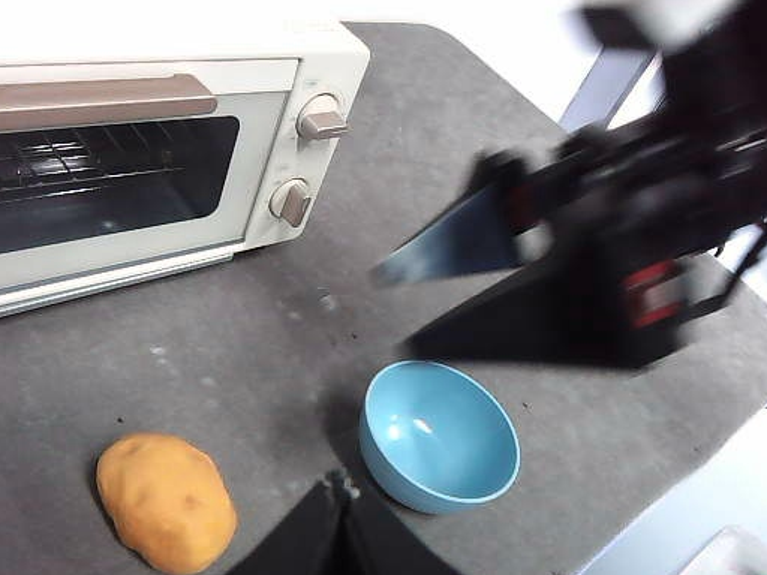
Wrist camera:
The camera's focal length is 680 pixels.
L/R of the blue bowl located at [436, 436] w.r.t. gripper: right
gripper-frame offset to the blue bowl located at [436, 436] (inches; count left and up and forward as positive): (-2.9, -6.9, 14.8)
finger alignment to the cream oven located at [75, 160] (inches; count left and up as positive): (6.4, 1.4)
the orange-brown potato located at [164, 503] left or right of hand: left
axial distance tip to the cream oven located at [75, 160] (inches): 12.7
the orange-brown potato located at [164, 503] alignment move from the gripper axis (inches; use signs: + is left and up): (3.9, -5.4)
